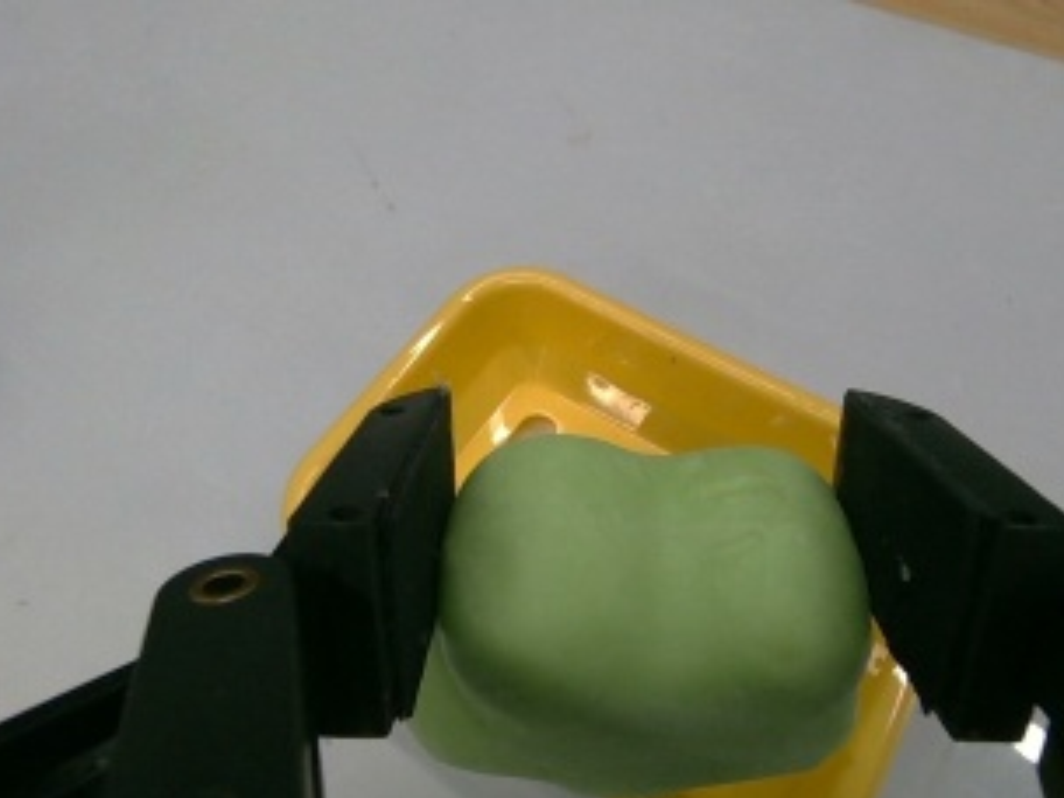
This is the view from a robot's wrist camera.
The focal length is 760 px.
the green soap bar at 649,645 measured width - 4.9 cm.
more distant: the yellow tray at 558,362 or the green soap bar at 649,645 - The yellow tray.
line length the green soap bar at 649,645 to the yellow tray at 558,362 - 12.4 cm.
